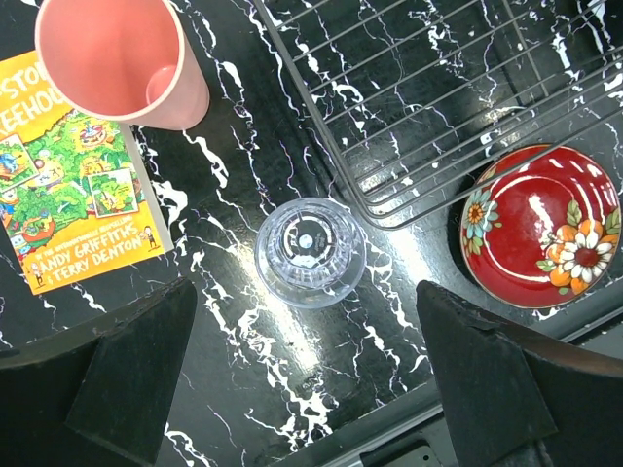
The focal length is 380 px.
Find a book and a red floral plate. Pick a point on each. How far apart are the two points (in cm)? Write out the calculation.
Book: pixel (81, 214), depth ≈ 33.7 cm
Red floral plate: pixel (541, 228), depth ≈ 37.2 cm
Difference across the image ≈ 43.4 cm
Depth difference = 37.2 - 33.7 = 3.5 cm
Straight-line distance = √(difference across the image² + depth difference²) = √(43.4² + 3.5²) = 43.5 cm
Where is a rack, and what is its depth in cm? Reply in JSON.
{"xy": [507, 88], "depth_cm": 36.1}
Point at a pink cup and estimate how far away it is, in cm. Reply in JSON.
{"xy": [120, 60], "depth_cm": 29.8}
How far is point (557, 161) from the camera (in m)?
0.36
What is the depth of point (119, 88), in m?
0.30
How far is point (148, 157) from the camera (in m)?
0.36
